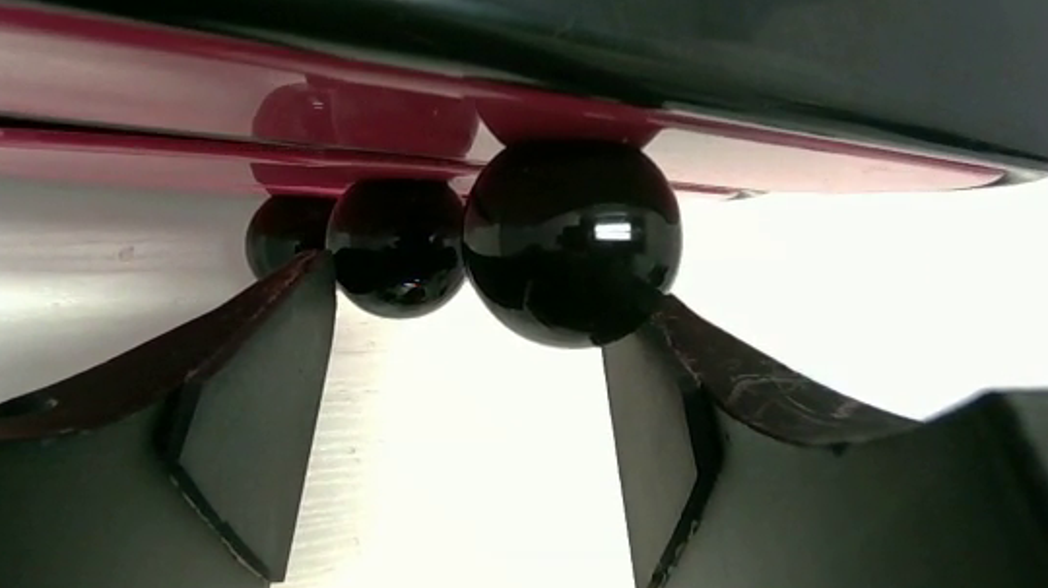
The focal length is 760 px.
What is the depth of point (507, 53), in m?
0.072
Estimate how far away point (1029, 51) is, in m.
0.115
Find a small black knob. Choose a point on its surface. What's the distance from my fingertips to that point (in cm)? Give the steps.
Where the fingertips would meet: at (464, 271), depth ≈ 14.9 cm
Small black knob: at (573, 237), depth ≈ 9.8 cm
Forward = object depth - fingertip depth = 9.8 - 14.9 = -5.1 cm
Right of the fingertips ≈ 1.6 cm
Down from the fingertips ≈ -1.0 cm
Distance = √(forward² + right² + down²) = √((-5.1)² + 1.6² + (-1.0)²) = 5.4 cm
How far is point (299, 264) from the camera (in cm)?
13.5
